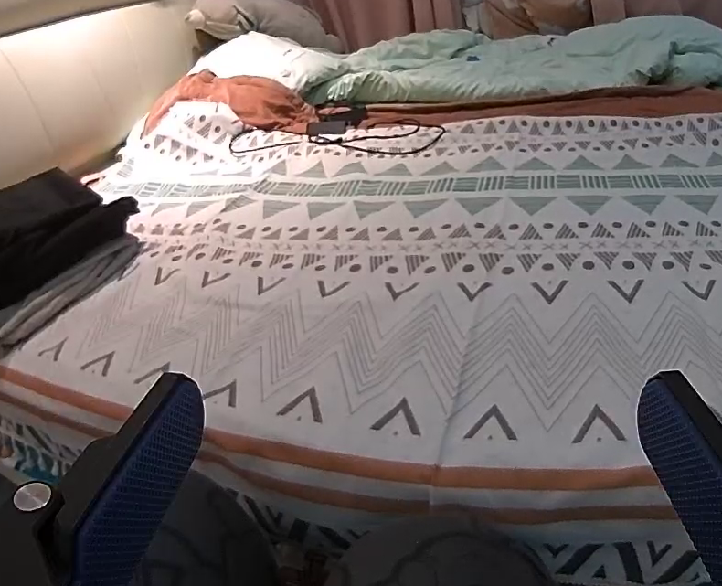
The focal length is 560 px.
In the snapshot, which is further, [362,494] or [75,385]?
[75,385]

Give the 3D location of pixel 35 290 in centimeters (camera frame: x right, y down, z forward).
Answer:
(-41.4, 0.9, 64.2)

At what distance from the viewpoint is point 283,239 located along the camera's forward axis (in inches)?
29.18

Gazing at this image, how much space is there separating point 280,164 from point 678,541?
88.0cm

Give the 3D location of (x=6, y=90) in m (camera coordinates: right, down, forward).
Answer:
(-0.793, -0.410, 1.022)

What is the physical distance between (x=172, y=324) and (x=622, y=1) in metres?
1.57

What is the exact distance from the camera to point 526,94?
117.6 centimetres

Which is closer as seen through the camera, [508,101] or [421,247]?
[421,247]

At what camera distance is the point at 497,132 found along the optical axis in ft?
3.15

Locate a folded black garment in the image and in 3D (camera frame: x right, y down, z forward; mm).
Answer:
[0,247], at (-447, -41, 603)

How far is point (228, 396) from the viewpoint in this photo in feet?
1.58

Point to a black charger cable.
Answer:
(347, 133)

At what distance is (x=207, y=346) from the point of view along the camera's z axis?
553 mm

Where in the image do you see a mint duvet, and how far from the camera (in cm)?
(539, 55), 135.6 cm

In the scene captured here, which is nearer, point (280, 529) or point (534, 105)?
point (280, 529)

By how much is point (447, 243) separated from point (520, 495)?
14.02 inches

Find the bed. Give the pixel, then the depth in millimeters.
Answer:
(548, 288), 544 millimeters

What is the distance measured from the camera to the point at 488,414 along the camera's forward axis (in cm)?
41.9

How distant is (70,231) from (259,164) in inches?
17.66

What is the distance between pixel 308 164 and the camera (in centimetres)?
99.6

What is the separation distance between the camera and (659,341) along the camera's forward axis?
0.44 m
